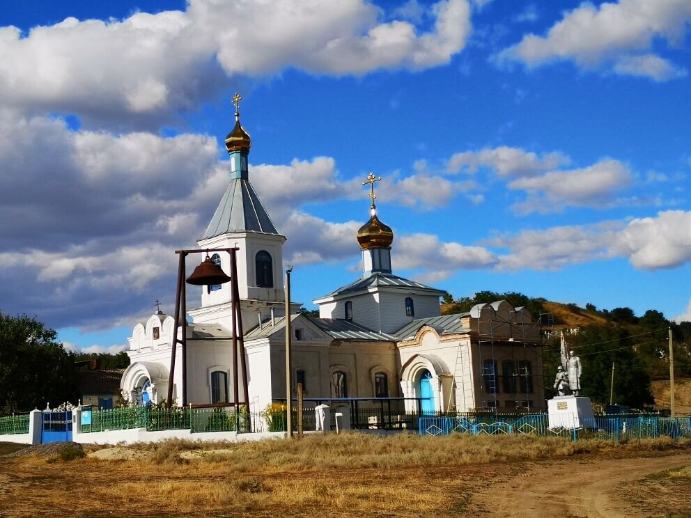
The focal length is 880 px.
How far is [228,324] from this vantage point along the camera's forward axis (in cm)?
3562

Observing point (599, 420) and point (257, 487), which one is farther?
point (599, 420)

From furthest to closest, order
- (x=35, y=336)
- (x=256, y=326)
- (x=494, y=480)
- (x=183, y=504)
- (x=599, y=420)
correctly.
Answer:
(x=35, y=336), (x=256, y=326), (x=599, y=420), (x=494, y=480), (x=183, y=504)

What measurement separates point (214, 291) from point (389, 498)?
933 inches

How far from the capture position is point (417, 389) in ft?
118

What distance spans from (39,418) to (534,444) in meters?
17.8

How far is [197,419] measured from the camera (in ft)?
90.4

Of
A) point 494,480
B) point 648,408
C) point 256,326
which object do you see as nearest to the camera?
point 494,480

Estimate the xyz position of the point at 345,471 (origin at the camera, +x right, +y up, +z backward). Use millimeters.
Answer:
(8, -4589, -18875)

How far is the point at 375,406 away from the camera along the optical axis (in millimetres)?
35469

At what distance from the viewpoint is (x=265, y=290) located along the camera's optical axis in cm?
3656

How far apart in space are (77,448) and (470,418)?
40.4 feet

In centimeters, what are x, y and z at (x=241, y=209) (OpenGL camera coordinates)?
(-443, 209, -3722)

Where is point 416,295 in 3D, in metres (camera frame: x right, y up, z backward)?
(3.28, -1.70, -40.59)

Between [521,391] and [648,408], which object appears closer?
[521,391]

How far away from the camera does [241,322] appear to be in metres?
31.3

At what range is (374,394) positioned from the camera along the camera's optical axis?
120 feet

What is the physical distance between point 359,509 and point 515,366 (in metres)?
24.2

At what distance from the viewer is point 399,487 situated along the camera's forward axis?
15617 millimetres

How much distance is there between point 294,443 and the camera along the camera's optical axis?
23.5m

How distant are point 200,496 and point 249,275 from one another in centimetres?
2153

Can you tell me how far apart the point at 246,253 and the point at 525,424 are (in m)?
14.6

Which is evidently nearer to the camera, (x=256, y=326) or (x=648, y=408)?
(x=256, y=326)
